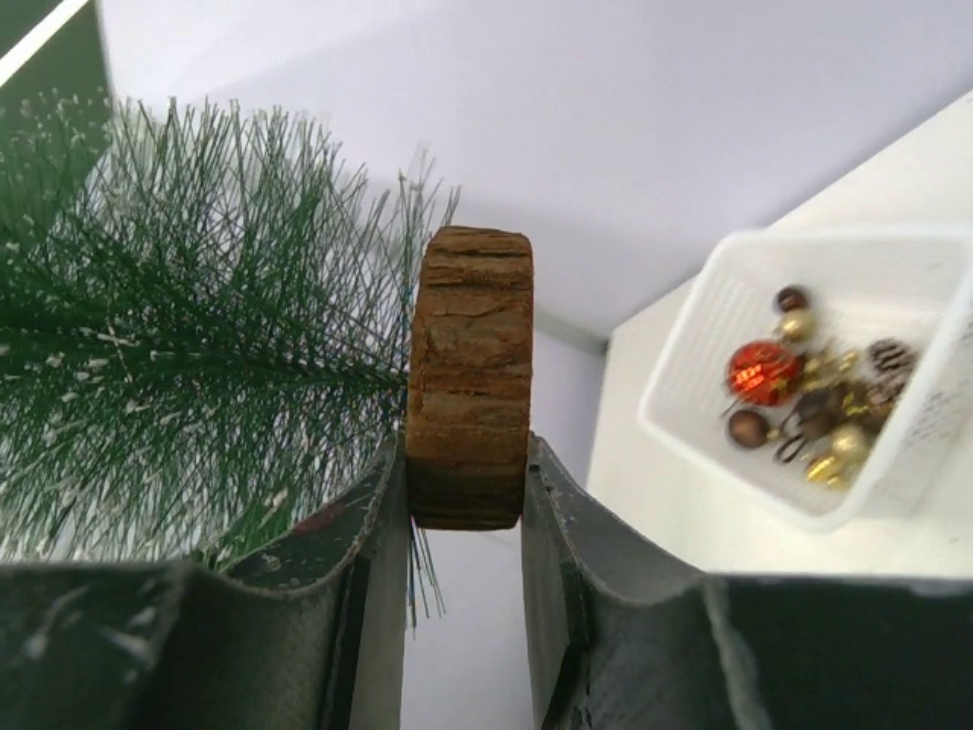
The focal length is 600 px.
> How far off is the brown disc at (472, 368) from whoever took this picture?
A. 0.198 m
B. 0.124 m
B
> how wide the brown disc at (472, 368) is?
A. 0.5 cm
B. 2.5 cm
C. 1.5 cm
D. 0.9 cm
B
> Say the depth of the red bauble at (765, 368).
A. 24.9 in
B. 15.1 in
A
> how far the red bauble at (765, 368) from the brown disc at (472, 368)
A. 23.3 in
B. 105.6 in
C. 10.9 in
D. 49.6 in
A
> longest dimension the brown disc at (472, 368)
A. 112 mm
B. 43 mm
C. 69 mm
C
